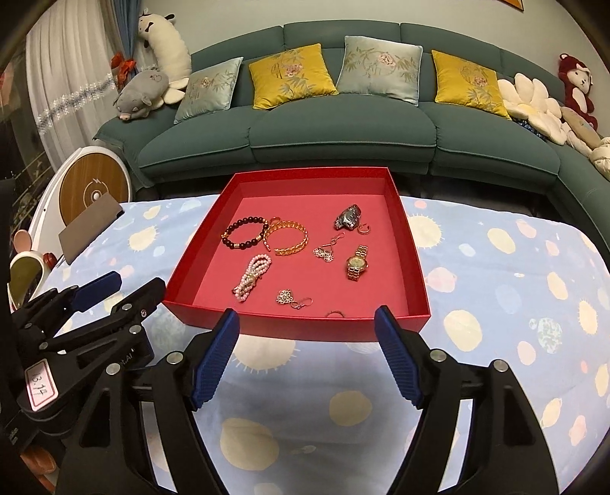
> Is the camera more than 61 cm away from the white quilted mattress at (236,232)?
White quilted mattress not visible.
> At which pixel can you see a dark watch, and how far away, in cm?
(348,217), 30.0 cm
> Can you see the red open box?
Yes.
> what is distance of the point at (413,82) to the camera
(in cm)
~83.5 cm.
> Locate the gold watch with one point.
(357,263)
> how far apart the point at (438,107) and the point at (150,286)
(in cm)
~112.8 cm.
